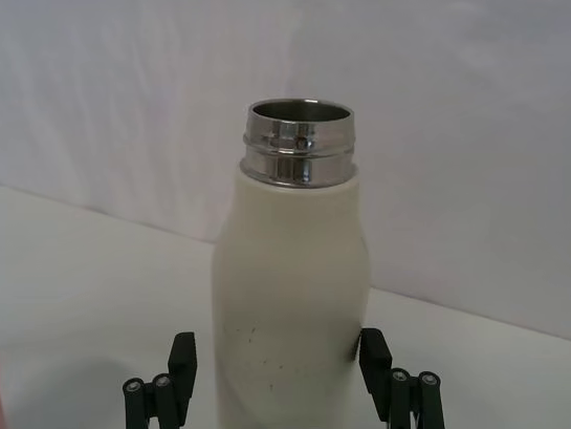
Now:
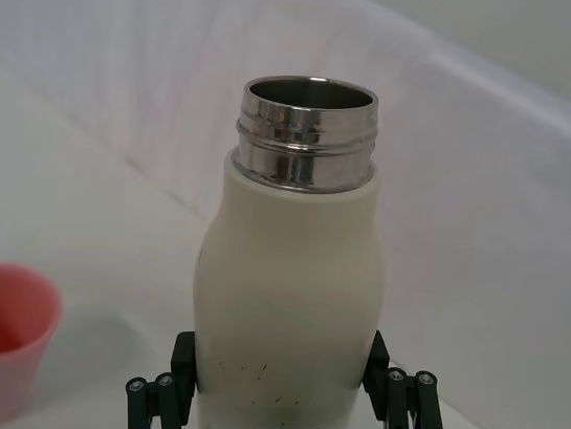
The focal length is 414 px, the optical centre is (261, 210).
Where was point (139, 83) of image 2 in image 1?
[68, 127]
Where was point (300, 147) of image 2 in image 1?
moved
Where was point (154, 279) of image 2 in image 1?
[137, 308]
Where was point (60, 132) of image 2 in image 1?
[18, 206]
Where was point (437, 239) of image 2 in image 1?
[404, 153]
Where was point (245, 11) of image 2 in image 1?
[126, 10]
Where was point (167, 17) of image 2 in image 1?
[63, 52]
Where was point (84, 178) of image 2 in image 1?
[48, 239]
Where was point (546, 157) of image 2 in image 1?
[472, 15]
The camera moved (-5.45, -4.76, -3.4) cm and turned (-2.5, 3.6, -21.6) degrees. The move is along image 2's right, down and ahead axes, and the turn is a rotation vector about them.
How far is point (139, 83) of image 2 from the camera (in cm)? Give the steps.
In image 1: (68, 127)
Lens distortion: small
Corrected for the turn = (68, 127) rotated by (2.5, -3.6, 21.6) degrees = (83, 32)
Parallax in x = 83 - 139 = -56 px
Pixels from centre = 83 - 261 = -178 px
Depth = (focal length · move right - pixels from centre · move ahead) / parallax = (414 · (-5.45) - (-178) · (-3.4)) / (-56) = (-2256.3 - 605.2) / (-56) = -2861.5 / (-56) = 51.1 cm
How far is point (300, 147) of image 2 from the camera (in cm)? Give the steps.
In image 1: it moved, so can't triangulate
Depth by eye ≈ 10.6 cm
